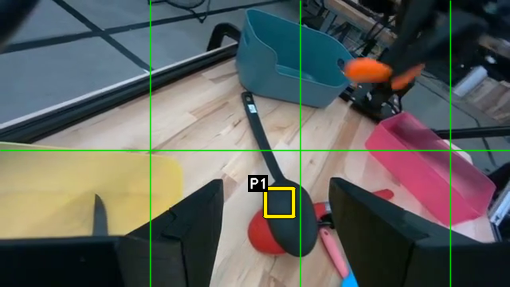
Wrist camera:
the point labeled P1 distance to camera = 33 centimeters
